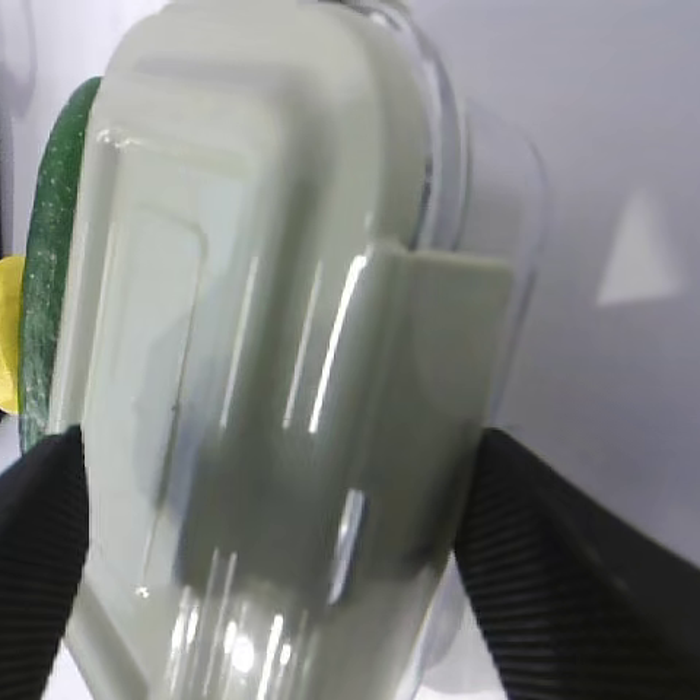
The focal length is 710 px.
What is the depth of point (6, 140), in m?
0.425
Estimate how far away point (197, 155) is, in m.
0.109
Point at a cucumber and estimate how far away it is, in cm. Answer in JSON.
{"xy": [59, 174], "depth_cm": 24.1}
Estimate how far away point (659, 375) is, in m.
0.113
